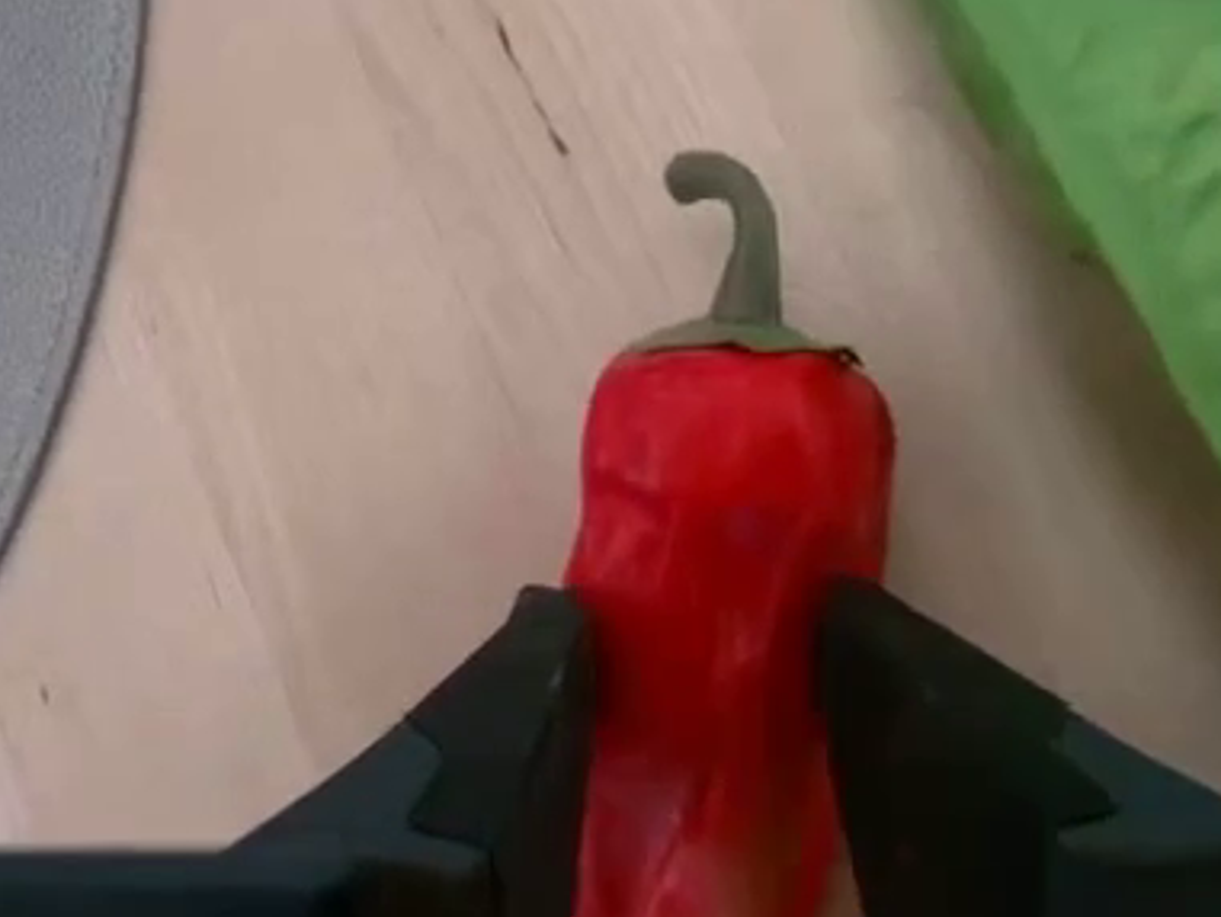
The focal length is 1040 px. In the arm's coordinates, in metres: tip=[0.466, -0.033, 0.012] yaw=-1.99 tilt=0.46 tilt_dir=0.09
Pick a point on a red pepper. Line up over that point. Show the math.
Red pepper: pixel (709, 646)
Going straight down, the gripper lands at: (692, 644)
Gap right in the picture ≈ 0.003 m
Gap up in the picture ≈ 0.003 m
Picture right, in the arm's axes = (cos(yaw), sin(yaw)) = (cos(-1.99), sin(-1.99)) = (-0.407, -0.913)
Picture up, in the arm's axes = (-sin(yaw), cos(yaw)) = (0.913, -0.407)
Move = gap right · picture right + gap up · picture up = 0.003 · (-0.407, -0.913) + 0.003 · (0.913, -0.407) = (0.002, -0.004) m
Goal = tip + move = (0.466, -0.033) + (0.002, -0.004) = (0.468, -0.037) m
Length of the move = √(0.002² + (-0.004)²) = 0.004 m
Lined up before moving (within 0.02 m)? 0.004 < 0.02, so yes
